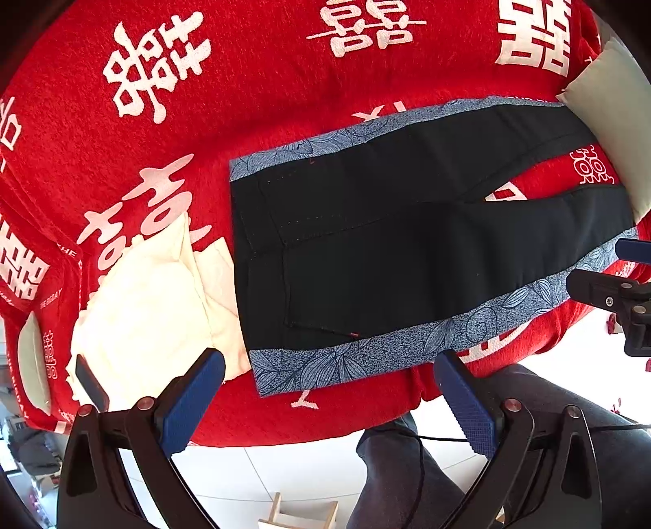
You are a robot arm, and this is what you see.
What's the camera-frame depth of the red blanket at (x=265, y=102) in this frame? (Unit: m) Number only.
0.316
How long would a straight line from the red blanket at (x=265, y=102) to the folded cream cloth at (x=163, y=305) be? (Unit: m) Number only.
0.347
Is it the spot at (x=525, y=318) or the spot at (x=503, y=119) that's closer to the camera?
spot at (x=525, y=318)
